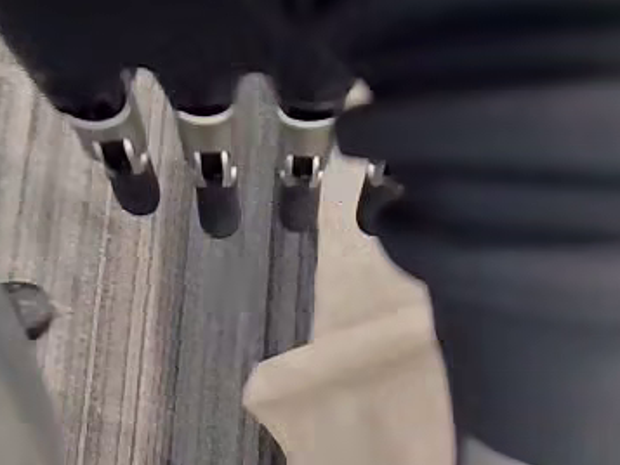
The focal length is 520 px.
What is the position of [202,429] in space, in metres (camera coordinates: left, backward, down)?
(0.118, -0.542, 0.215)

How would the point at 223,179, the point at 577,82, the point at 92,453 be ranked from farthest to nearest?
the point at 92,453
the point at 223,179
the point at 577,82

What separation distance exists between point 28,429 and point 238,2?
0.343ft

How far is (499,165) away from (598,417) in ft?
0.088

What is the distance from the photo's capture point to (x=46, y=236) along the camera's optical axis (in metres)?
0.528

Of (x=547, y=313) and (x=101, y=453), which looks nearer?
(x=547, y=313)

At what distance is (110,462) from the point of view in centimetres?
49.7

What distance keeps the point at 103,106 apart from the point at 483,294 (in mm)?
97

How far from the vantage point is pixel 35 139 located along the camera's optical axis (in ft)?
1.797

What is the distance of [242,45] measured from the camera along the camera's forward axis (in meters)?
0.084

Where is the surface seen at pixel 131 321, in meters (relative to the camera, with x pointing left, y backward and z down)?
(0.192, -0.541, 0.096)

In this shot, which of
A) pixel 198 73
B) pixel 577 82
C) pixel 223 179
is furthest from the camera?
pixel 223 179

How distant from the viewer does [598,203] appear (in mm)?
49

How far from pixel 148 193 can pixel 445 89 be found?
0.131m

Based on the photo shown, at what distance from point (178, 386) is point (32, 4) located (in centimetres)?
51.8

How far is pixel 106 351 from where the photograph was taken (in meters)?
0.523

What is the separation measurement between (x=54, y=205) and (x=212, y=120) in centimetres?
46.8

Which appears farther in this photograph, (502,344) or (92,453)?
(92,453)

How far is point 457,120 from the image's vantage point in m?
0.052

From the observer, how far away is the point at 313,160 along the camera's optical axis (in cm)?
14.9

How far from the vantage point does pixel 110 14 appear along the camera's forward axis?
0.079m

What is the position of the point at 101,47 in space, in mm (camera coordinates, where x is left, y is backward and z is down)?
(34, -86, -29)
